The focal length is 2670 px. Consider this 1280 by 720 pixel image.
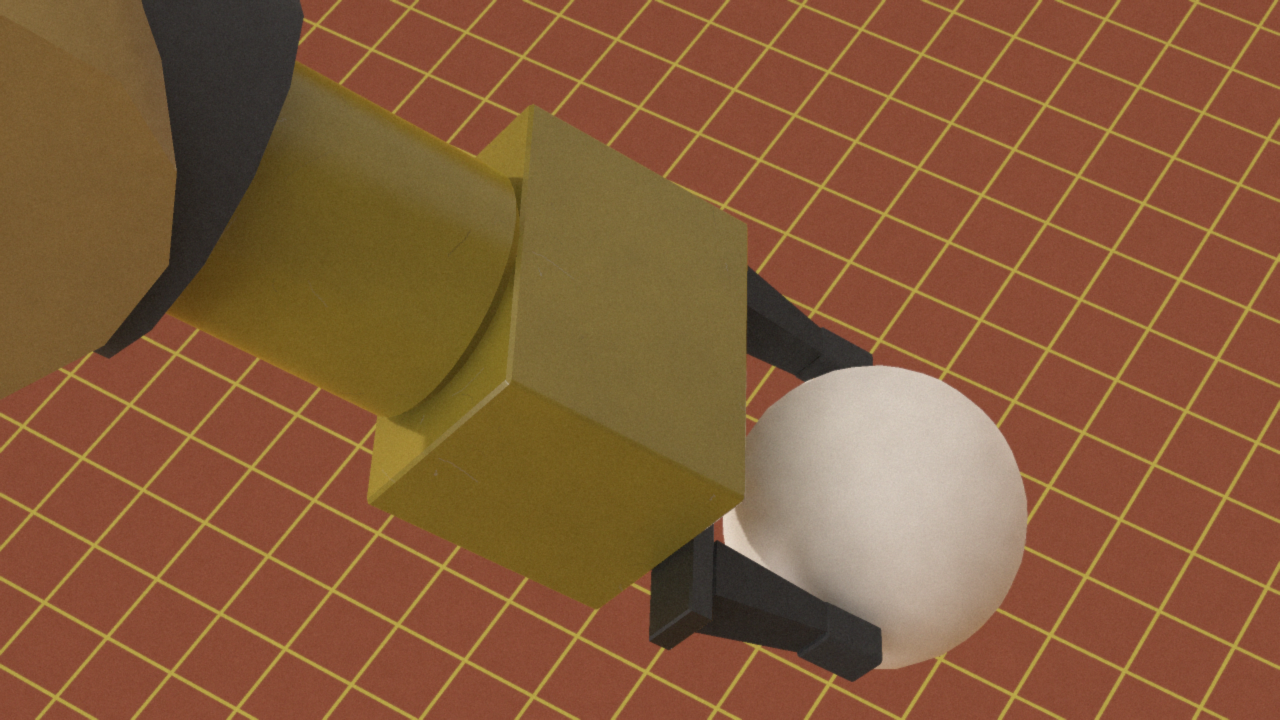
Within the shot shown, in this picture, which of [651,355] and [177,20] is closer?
[177,20]

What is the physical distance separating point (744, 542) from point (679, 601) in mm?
47

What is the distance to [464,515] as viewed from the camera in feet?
1.739

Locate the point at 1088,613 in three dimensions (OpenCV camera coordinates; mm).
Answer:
(137, 77, 817)

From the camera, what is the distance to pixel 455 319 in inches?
20.07

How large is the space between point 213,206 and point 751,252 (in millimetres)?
449

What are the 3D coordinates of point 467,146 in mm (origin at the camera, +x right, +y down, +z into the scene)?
(-61, -75, 940)

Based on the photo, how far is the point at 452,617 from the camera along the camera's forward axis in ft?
2.691

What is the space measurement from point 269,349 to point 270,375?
37.1 cm

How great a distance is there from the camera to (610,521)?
0.530 m

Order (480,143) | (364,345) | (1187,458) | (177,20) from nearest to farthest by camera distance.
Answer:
(177,20) → (364,345) → (1187,458) → (480,143)

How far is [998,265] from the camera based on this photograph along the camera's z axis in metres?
0.902

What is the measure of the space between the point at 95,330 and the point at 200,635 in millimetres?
354

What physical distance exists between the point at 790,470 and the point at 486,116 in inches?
16.11

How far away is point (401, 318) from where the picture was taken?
19.93 inches

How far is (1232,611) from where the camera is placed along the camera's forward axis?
81.6 centimetres

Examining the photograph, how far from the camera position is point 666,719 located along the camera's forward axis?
0.797 metres

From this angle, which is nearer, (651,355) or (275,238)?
(275,238)

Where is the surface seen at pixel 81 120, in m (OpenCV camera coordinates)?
(-0.091, -0.039, 0.437)

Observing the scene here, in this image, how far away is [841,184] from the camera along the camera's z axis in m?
0.926

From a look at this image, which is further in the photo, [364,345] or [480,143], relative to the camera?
[480,143]

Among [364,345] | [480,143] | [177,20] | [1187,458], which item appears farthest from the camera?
[480,143]

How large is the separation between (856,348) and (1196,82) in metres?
0.388
